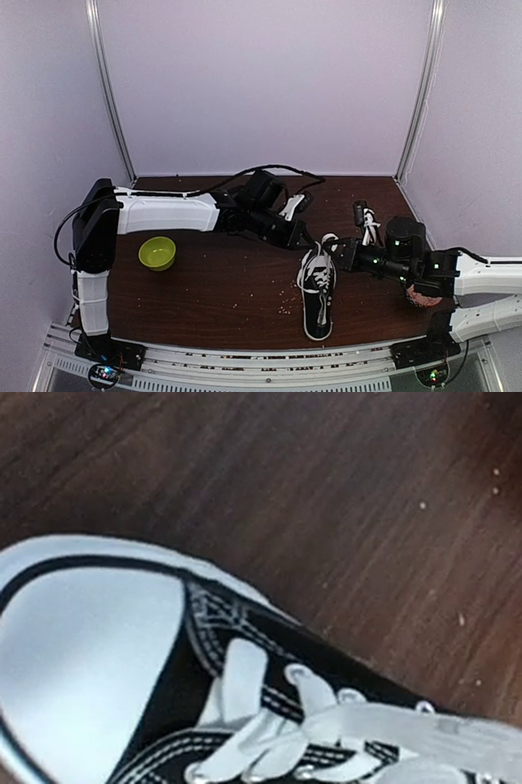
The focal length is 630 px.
The depth of the surface at (x=390, y=605) is 27 centimetres.
The camera is separated from the surface at (x=304, y=515) by 26 centimetres.
The camera sees the surface at (x=423, y=637) at a depth of 28 centimetres.
Relative to the camera, the surface at (x=142, y=577) sits at a depth of 17 centimetres.
Going straight from the surface at (x=390, y=605) to the surface at (x=142, y=577) covers 14 centimetres.
Measured from the camera, the closer of the surface at (x=212, y=692) and the surface at (x=468, y=660) is the surface at (x=212, y=692).
